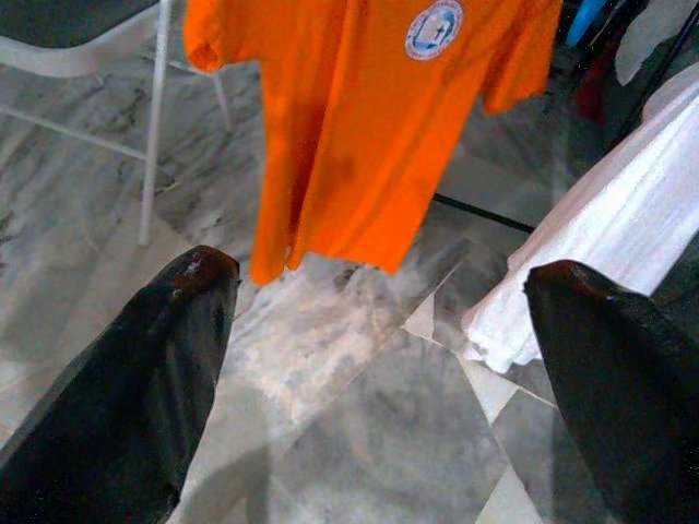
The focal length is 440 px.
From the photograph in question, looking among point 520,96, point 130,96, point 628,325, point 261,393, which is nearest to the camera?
point 628,325

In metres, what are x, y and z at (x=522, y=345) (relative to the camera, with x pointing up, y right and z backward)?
(-0.112, 0.221, -0.568)

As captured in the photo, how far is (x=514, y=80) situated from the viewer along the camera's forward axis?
0.59 meters

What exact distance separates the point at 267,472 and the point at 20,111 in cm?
82.5

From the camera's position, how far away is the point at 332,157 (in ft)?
1.95

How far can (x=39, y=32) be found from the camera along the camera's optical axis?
0.61 metres

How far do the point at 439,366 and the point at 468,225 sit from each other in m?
0.37

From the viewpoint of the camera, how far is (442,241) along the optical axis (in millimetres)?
1024

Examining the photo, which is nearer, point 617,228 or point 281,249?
point 617,228

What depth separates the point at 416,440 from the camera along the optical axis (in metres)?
0.77

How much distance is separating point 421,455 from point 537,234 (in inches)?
16.56

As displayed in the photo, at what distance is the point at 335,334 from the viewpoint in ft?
2.80

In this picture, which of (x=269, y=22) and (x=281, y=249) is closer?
(x=269, y=22)

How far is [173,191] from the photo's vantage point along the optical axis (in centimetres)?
98.6

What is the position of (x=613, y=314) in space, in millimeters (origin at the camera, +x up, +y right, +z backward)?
(-9, 44, -74)

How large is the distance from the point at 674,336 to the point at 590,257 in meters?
0.51

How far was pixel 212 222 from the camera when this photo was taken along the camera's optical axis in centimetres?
95.5

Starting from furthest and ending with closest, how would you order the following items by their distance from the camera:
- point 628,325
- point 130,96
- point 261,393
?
point 130,96 > point 261,393 > point 628,325

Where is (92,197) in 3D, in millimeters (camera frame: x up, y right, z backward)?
(130, -553, -946)

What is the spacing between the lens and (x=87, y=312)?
0.81 metres

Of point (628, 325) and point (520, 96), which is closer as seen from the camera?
point (628, 325)

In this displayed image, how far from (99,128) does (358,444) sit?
0.93 metres

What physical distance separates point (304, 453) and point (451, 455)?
0.833 ft
